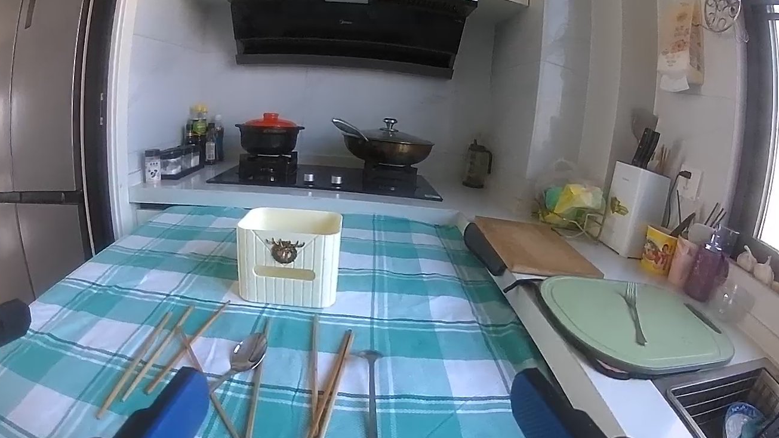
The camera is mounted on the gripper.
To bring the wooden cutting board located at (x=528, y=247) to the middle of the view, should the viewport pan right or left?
Right.
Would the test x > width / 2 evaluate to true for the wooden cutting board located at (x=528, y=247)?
Yes.
